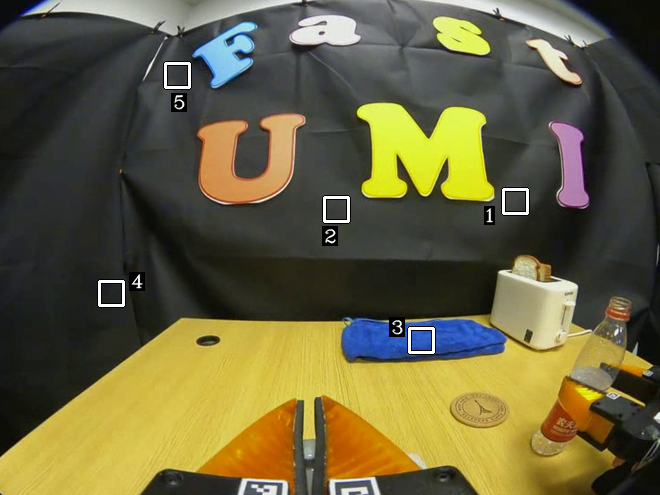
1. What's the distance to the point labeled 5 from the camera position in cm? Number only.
71
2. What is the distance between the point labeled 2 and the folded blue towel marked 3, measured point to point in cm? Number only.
38
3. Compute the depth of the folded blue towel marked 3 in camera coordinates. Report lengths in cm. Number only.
51
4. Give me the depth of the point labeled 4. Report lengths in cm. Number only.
64
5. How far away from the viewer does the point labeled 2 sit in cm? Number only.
68
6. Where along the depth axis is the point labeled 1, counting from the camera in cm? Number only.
63
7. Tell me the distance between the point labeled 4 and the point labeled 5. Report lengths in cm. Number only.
82
